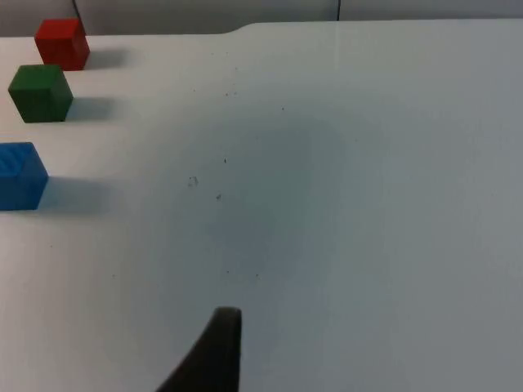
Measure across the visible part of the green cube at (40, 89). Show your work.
Real size ≈ 6.8 cm
Endpoints: (40, 64), (40, 122)
Size in pixels = 122 − 64 = 58 px
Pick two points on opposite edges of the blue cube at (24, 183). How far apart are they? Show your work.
Real size ≈ 6.7 cm
Endpoints: (24, 143), (24, 209)
Size in pixels = 209 − 143 = 66 px
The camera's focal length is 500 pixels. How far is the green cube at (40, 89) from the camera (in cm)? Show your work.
Depth = focal length × real size / size in pixels = 500 × 6.8 / 58 = 58.6 cm
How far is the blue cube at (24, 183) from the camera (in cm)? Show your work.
Depth = focal length × real size / size in pixels = 500 × 6.7 / 66 = 50.8 cm
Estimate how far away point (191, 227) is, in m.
0.499
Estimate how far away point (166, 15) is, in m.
0.787
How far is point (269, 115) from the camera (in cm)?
61.2
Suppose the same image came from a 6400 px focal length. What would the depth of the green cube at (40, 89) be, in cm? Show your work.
Depth = focal length × real size / size in pixels = 6400 × 6.8 / 58 = 750.3 cm
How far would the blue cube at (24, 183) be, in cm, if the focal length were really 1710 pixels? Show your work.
Depth = focal length × real size / size in pixels = 1710 × 6.7 / 66 = 173.6 cm
